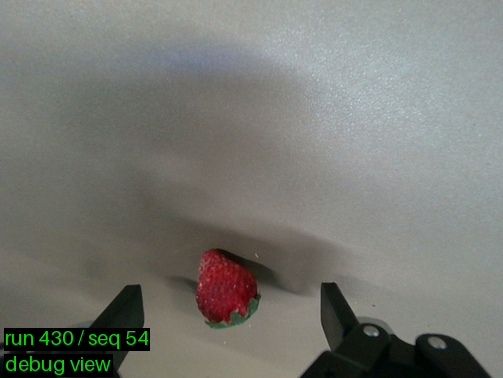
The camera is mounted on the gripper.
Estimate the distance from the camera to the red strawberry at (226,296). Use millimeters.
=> Measured from the camera, the red strawberry at (226,296) is 134 millimetres away.
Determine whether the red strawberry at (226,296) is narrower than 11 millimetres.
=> no
